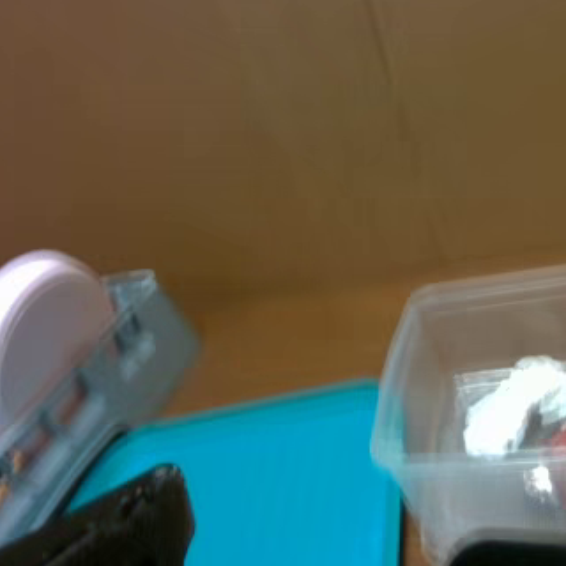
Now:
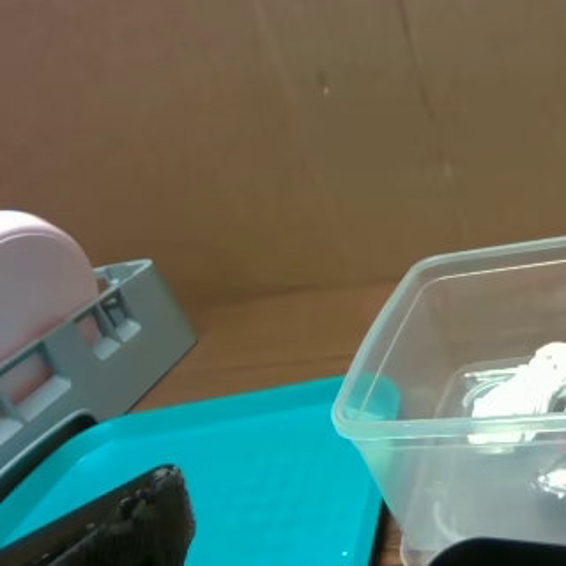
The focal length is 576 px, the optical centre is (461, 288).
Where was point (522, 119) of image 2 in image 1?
[493, 142]
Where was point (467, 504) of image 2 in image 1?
[474, 511]
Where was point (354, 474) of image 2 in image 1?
[371, 475]
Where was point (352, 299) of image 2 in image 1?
[342, 300]
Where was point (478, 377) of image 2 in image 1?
[466, 378]
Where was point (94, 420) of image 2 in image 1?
[127, 429]
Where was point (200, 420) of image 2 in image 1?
[226, 426]
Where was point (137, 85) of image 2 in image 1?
[125, 107]
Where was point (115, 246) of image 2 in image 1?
[108, 252]
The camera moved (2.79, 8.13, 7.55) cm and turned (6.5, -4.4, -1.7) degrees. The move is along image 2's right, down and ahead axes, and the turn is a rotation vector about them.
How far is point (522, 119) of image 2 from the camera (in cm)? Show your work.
Match in image 1: (493, 142)
Lens distortion: small
Without the rotation = (493, 142) rotated by (-6.5, 4.4, 1.7) degrees = (540, 211)
Shift in y = 211 - 119 = 92 px
Pixels from centre = 211 - 288 = -77 px
Depth = (focal length * move down - pixels from centre * move ahead) / shift = (576 * 8.13 - (-77) * 7.55) / 92 = (4682.88 - (-581.35)) / 92 = 5264.23 / 92 = 57.2 cm
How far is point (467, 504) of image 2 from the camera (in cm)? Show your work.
Match in image 1: (474, 511)
Lens distortion: small
Without the rotation = (474, 511) rotated by (-6.5, 4.4, 1.7) degrees = (512, 592)
Shift in y = 592 - 504 = 88 px
Pixels from centre = 592 - 288 = 304 px
Depth = (focal length * move down - pixels from centre * move ahead) / shift = (576 * 8.13 - 304 * 7.55) / 88 = (4682.88 - 2295.2) / 88 = 2387.68 / 88 = 27.1 cm
